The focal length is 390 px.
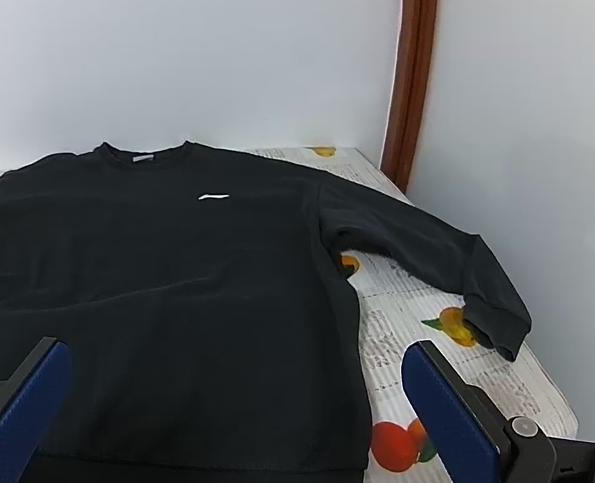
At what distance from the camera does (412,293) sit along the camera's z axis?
464 millimetres

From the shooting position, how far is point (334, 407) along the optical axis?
0.308 meters

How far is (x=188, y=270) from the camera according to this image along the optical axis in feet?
1.419

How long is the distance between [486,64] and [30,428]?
763 millimetres

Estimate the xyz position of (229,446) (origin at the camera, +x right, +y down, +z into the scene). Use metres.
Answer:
(-0.048, 0.161, 0.269)

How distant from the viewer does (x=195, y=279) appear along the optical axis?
1.368 ft

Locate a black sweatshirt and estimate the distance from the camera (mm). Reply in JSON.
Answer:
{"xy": [129, 293], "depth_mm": 380}

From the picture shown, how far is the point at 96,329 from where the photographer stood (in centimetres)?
33.3

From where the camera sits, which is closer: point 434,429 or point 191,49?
point 434,429

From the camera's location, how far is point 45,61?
0.567 metres

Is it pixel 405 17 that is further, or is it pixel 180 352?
pixel 405 17

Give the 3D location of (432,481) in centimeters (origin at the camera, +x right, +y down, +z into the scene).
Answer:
(12.0, 19.8, 26.6)

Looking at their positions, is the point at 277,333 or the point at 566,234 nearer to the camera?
the point at 277,333

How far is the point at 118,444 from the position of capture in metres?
0.251

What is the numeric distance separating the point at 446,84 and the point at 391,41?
0.159m

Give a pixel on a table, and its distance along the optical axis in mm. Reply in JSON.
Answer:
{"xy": [437, 305], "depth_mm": 451}

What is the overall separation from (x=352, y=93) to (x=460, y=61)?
0.253 meters

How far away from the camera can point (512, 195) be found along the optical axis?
580 mm

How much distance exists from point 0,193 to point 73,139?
0.714ft
